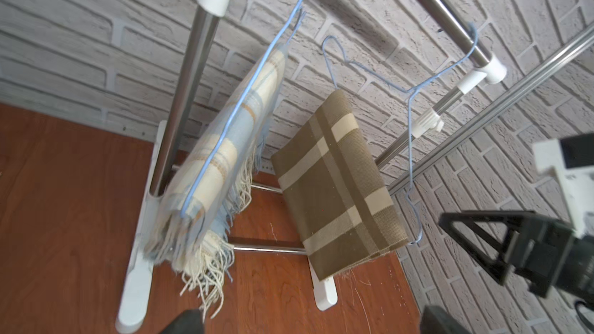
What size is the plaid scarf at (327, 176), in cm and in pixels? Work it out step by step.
True span ≈ 27.9 cm
Edges: (305, 123), (364, 261)
Span in the image = √((364 − 305)² + (261 − 123)²) = 150 px
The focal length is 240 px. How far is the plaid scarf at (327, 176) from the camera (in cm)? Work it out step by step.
Distance from the camera = focal length × true span / span in the image = 240 × 27.9 / 150 = 44.6 cm
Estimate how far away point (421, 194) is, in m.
0.87
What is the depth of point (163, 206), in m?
0.26
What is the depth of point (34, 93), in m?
0.44
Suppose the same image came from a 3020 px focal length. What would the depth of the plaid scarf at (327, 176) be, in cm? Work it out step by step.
Distance from the camera = focal length × true span / span in the image = 3020 × 27.9 / 150 = 561.7 cm
